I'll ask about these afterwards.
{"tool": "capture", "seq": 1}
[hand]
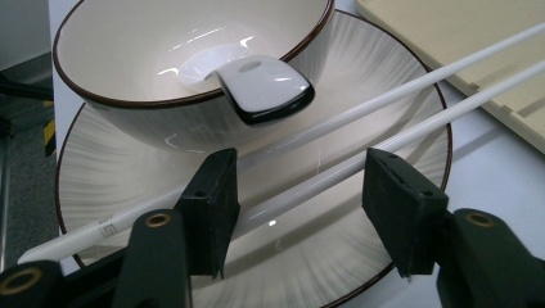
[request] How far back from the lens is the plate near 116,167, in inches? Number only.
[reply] 5.9
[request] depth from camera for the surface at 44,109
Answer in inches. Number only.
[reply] 43.5
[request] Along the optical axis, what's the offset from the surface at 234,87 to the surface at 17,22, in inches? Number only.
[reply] 38.1
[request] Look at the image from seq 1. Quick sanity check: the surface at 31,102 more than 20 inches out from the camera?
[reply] yes
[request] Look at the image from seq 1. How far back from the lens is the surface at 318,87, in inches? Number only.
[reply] 6.5
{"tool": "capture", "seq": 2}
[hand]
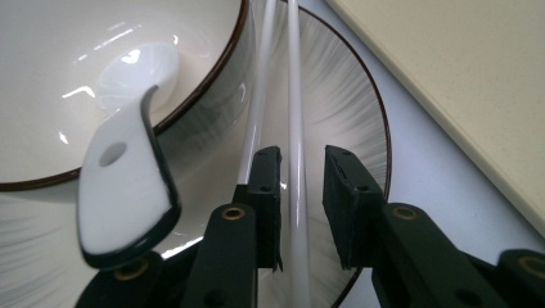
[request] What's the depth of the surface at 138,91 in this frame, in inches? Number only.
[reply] 5.0
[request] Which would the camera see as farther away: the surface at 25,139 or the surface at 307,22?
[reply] surface at 307,22
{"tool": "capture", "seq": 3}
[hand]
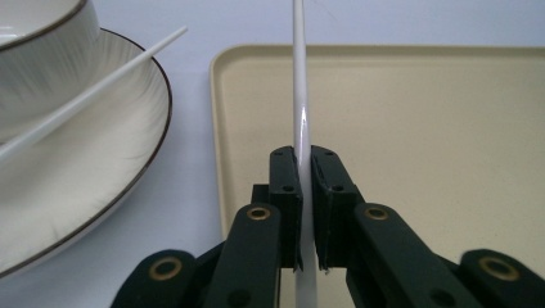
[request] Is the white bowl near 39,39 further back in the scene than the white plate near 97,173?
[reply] no
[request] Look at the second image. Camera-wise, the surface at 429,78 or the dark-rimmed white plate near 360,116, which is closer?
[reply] dark-rimmed white plate near 360,116
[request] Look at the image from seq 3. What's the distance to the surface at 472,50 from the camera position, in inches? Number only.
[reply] 10.8
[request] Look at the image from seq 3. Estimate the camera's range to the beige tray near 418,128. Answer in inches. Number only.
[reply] 8.0
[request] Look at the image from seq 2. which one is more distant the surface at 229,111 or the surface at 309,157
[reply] surface at 309,157
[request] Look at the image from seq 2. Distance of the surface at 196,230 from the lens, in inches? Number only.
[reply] 4.9
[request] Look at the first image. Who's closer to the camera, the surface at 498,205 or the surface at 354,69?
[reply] surface at 498,205
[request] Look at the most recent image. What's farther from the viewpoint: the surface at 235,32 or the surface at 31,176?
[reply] surface at 235,32
